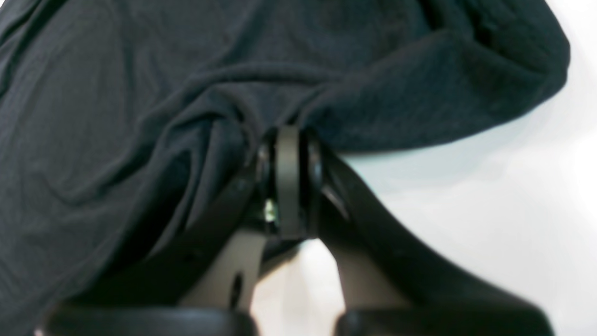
<question>hey which is further back, the point at column 200, row 193 or the point at column 493, row 168</question>
<answer>The point at column 200, row 193</answer>
<question>The point at column 339, row 131 vs the point at column 176, row 176, which is nearer the lens?</question>
<answer>The point at column 339, row 131</answer>
<question>how far away is the point at column 95, row 167 from the camera in this shot
Use m.</question>
<answer>Approximately 0.203 metres</answer>
<question>Is it more than 0.1 metres from the camera to the point at column 31, row 279?</question>
<answer>Yes</answer>
<question>What's the range from the camera to the point at column 197, row 80 in m?</question>
<answer>Approximately 0.164 metres</answer>
<question>what is distance between the point at column 197, row 80 and the point at column 339, row 131
Use m.</question>
<answer>Approximately 0.098 metres</answer>
